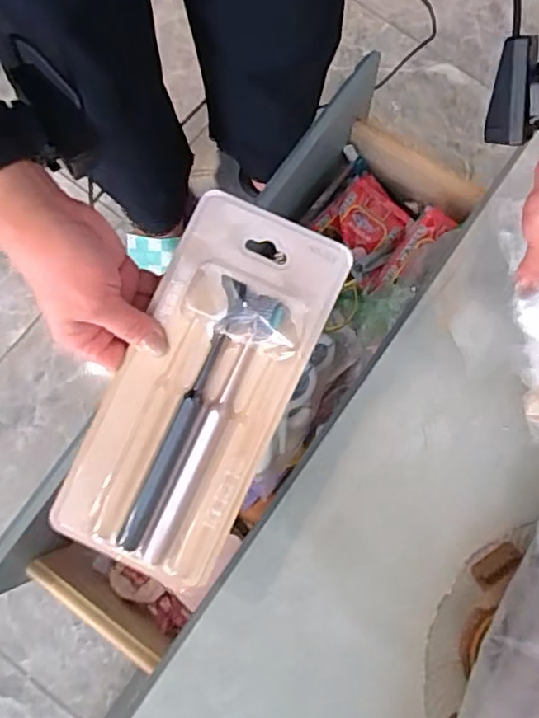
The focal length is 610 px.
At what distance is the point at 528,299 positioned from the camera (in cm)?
46.1

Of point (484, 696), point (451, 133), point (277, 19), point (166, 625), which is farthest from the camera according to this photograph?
point (451, 133)

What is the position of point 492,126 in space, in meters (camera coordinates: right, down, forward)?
(0.153, -0.160, 0.399)

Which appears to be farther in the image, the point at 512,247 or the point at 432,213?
the point at 432,213

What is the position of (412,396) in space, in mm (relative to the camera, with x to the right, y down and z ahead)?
(117, 29, 504)

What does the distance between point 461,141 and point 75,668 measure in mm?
1026

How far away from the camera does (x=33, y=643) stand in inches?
36.20

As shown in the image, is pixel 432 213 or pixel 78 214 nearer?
pixel 78 214

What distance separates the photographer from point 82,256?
0.347m

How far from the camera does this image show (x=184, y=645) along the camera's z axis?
1.562 ft

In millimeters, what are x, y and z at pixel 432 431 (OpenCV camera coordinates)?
(131, 57, 496)

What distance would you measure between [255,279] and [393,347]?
0.559 feet

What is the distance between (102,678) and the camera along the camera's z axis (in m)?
0.912

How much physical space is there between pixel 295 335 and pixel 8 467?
2.353 feet

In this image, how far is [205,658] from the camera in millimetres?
476

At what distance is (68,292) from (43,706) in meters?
0.782

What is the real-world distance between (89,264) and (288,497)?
0.244 meters

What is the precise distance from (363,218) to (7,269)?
636 millimetres

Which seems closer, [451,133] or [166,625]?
[166,625]

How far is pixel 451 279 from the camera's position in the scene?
51.8 cm

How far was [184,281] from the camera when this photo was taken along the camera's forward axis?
0.396 m

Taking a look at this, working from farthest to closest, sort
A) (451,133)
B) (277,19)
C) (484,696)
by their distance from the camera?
(451,133) > (277,19) > (484,696)

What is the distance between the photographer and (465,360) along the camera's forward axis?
1.658ft
